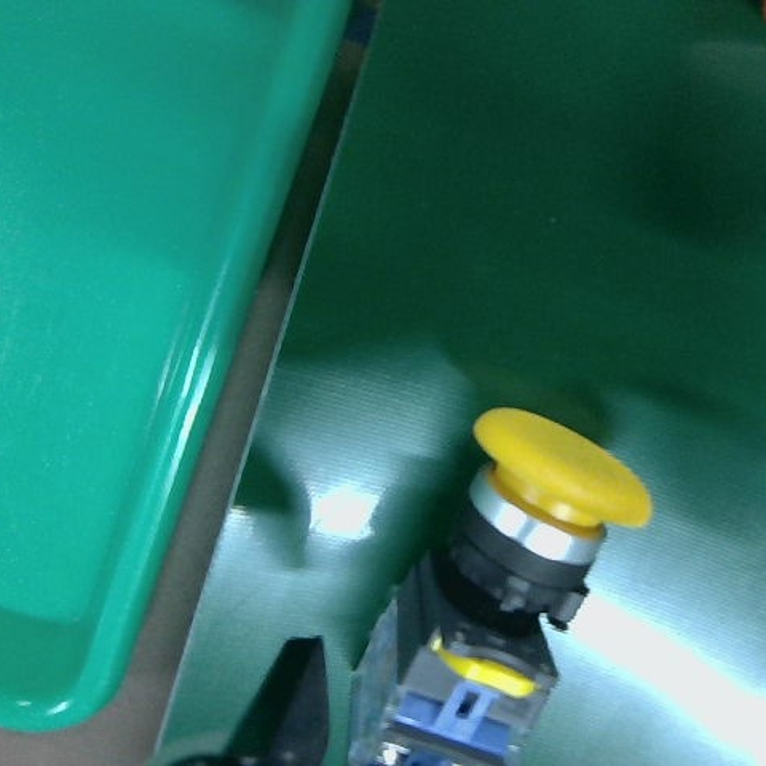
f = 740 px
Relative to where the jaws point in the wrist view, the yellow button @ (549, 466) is 44 millimeters up.
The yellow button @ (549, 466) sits 141 millimeters from the camera.
